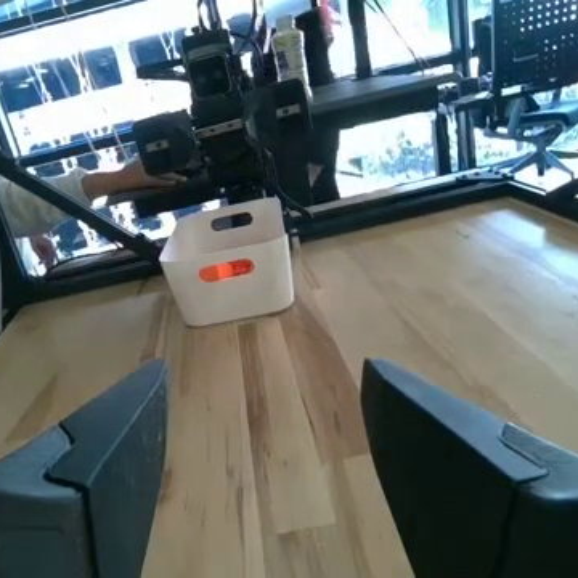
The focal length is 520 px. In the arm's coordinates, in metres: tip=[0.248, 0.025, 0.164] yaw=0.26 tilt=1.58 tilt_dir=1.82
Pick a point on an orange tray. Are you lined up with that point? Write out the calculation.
Orange tray: pixel (228, 265)
Spot straight below the gripper: below the image
Error right in the image ≈ -0.025 m
Error up in the image ≈ 0.424 m
Image right, in the arm's axes = (cos(yaw), sin(yaw)) = (cos(0.26), sin(0.26)) = (0.966, 0.257)
Image up, in the arm's axes = (-sin(yaw), cos(yaw)) = (-0.257, 0.966)
Move = error right * image right + error up * image up = -0.025 * (0.966, 0.257) + 0.424 * (-0.257, 0.966) = (-0.133, 0.403) m
Target = tip + move = (0.248, 0.025) + (-0.133, 0.403) = (0.115, 0.428) m
Distance to move = sqrt((-0.133)^2 + 0.403^2) = 0.424 m
Lined up (within 0.02 m)? 0.424 >= 0.02, so no
